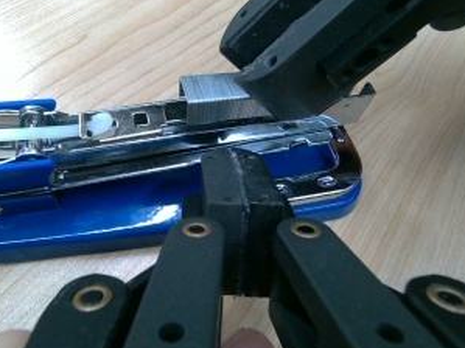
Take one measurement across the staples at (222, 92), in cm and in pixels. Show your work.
Real size ≈ 1.5 cm
Endpoints: (220, 73), (226, 120)
Size in the image = √((226 - 220)² + (120 - 73)²) = 47 px
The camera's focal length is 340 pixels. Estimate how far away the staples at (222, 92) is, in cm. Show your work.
Distance from the camera = focal length × real size / size in the image = 340 × 1.5 / 47 = 10.9 cm
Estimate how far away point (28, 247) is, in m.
0.10
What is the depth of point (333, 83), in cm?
8.1
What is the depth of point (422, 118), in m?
0.16
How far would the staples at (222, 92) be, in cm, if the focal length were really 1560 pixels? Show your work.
Distance from the camera = focal length × real size / size in the image = 1560 × 1.5 / 47 = 49.8 cm
